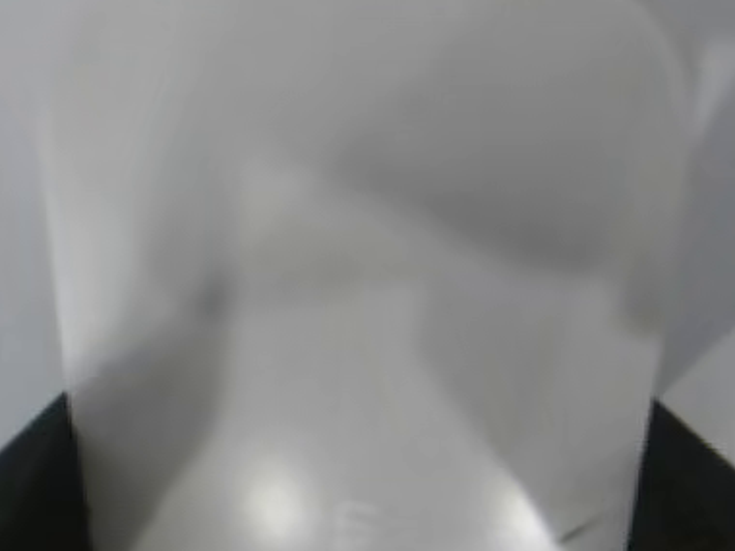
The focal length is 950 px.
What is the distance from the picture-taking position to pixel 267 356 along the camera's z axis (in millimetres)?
95

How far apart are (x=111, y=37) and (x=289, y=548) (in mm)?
56

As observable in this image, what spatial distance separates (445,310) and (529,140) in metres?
0.02

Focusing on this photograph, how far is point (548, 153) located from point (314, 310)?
2.7 centimetres

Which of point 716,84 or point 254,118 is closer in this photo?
point 254,118

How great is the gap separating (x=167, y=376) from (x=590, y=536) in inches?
1.91

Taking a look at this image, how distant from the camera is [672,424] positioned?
10.6 centimetres

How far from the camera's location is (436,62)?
8.5cm

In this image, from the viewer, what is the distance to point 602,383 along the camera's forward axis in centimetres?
9.8

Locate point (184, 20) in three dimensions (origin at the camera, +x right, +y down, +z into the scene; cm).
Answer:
(-1.7, -2.3, 8.5)

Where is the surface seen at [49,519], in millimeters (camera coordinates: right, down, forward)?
(-32, 24, 96)

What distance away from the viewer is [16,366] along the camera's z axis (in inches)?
5.75

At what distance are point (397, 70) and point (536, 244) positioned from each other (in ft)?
0.07

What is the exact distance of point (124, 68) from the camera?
0.09 m

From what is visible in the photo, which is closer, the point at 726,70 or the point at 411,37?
the point at 411,37

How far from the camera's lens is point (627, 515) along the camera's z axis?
0.10 meters

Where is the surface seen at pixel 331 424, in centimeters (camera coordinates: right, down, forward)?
(-0.4, 1.5, 9.8)

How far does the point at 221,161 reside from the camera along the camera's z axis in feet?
0.29

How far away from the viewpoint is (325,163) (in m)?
0.09

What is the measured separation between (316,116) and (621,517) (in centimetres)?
5.5
